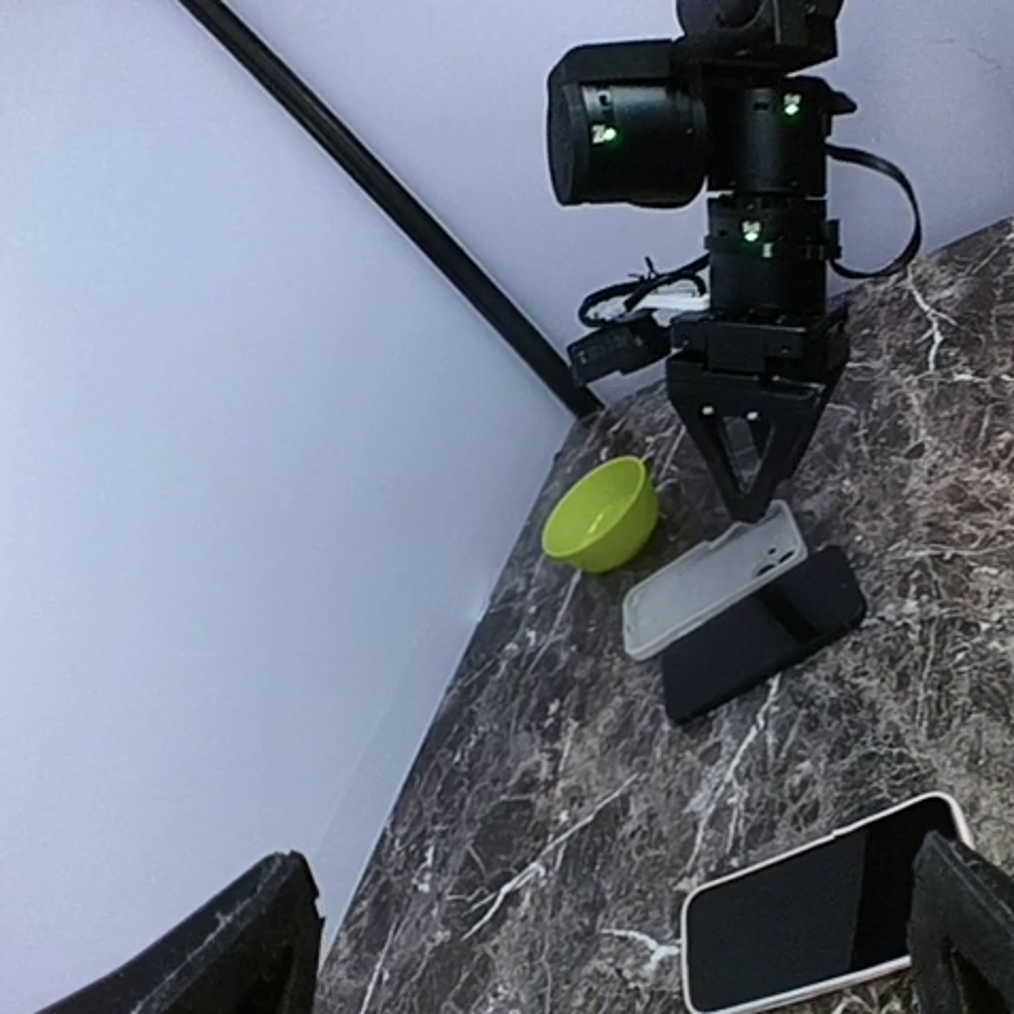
For someone behind the camera facing the same way, is the white case @ [728, 568] on their right-hand side?
1: no
2: yes

2

Counting pixel columns from the left edge, does the dark phone @ [770, 632] come before the middle column?
1: yes
2: no

2

